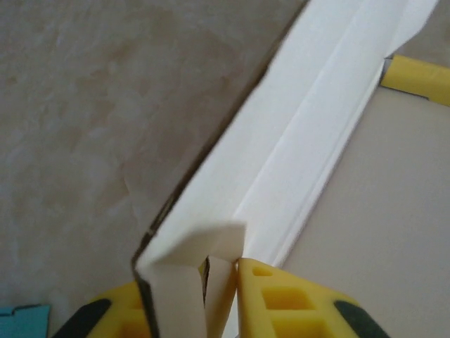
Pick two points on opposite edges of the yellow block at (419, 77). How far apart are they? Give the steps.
Actual span: about 2.6 cm
Edges: (415, 93), (425, 62)
Span in the image = sqrt((425 - 415)^2 + (93 - 62)^2) = 33 px
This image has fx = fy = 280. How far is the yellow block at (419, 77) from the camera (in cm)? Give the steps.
Depth = focal length * actual span / span in the image = 280 * 2.6 / 33 = 22.1 cm
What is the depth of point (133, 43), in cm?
31.1
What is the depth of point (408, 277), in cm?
19.1
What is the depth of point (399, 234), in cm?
20.0
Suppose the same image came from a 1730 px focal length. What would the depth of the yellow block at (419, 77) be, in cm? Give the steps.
Depth = focal length * actual span / span in the image = 1730 * 2.6 / 33 = 136.3 cm
